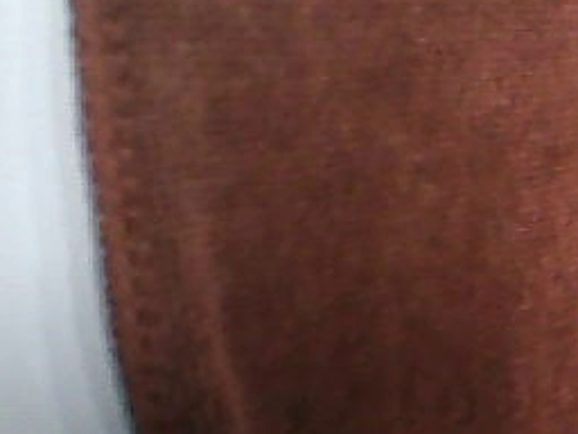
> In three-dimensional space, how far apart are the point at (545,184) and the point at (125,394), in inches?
2.5 inches
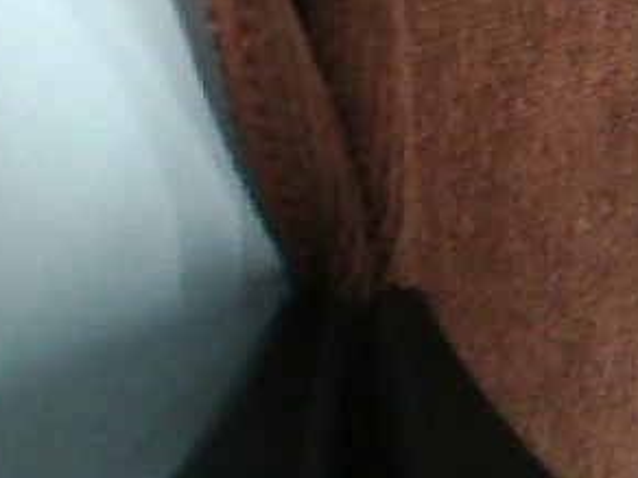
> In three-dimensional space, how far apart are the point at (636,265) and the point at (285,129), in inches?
3.1 inches
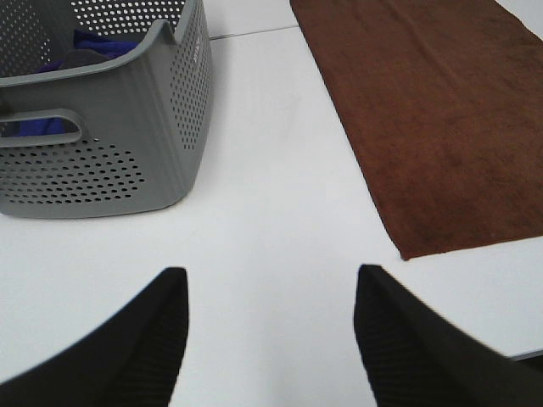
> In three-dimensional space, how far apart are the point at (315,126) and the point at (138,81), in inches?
9.9 inches
